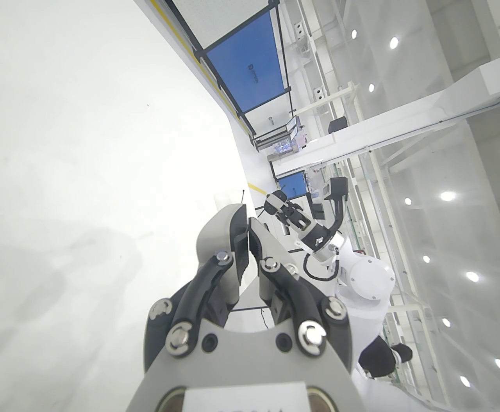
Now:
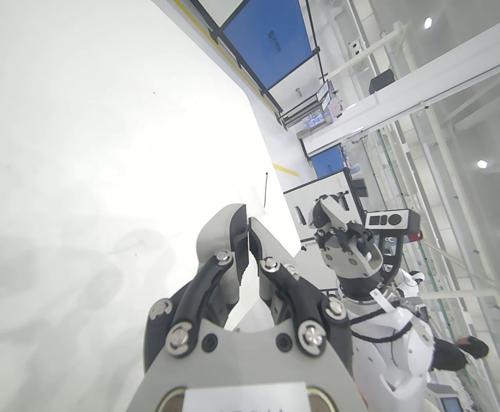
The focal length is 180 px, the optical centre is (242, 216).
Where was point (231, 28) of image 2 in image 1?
[214, 52]
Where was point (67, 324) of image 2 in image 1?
[52, 320]
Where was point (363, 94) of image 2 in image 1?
[323, 132]
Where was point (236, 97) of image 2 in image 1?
[218, 119]
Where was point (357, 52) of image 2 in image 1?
[320, 97]
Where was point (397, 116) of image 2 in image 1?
[348, 155]
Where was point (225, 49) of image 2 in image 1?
[207, 70]
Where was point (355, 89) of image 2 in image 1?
[317, 127]
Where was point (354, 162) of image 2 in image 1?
[315, 188]
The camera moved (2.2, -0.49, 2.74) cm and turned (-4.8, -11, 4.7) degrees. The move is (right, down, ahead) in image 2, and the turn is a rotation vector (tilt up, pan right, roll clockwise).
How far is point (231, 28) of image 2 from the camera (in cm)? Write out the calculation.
Same point in image 1: (214, 52)
Lens distortion: too large to triangulate
Estimated depth ≈ 173.2 cm
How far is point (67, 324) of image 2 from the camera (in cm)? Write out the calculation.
Same point in image 1: (52, 320)
Lens distortion: too large to triangulate
Estimated depth ≈ 12.3 cm
